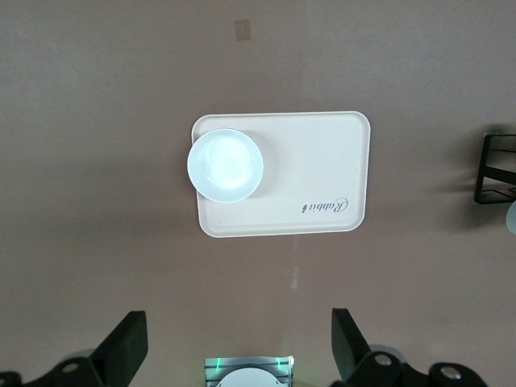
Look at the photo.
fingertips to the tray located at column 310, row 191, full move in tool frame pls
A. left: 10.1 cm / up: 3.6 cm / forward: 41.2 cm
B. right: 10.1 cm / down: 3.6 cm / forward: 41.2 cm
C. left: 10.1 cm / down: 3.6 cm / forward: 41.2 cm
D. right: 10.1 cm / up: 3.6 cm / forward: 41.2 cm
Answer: D. right: 10.1 cm / up: 3.6 cm / forward: 41.2 cm
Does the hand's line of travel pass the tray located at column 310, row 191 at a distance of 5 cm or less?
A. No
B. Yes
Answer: A. No
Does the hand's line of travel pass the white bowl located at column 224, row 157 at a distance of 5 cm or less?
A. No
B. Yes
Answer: A. No
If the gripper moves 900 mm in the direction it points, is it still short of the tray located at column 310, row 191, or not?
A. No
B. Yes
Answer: A. No
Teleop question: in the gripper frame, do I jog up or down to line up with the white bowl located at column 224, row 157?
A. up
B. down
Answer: A. up
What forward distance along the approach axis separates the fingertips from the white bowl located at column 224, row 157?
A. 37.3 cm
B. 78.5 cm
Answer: A. 37.3 cm
